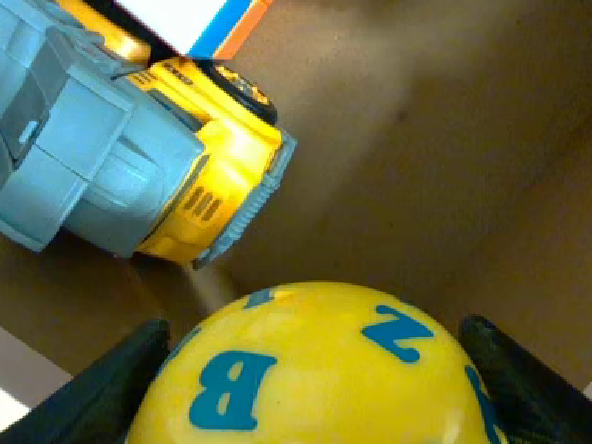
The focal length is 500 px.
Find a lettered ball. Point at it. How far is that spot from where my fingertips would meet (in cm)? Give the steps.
Where the fingertips would meet: at (315, 344), depth ~ 9.5 cm
Lettered ball: at (320, 364), depth ~ 6.9 cm
Forward = object depth - fingertip depth = 6.9 - 9.5 = -2.6 cm
Right of the fingertips ~ 0.1 cm
Down from the fingertips ~ -0.7 cm
Total distance = sqrt(forward**2 + right**2 + down**2) = sqrt((-2.6)**2 + 0.1**2 + (-0.7)**2) = 2.7 cm
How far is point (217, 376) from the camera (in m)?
0.070
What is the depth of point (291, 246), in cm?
19.4
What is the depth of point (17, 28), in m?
0.122
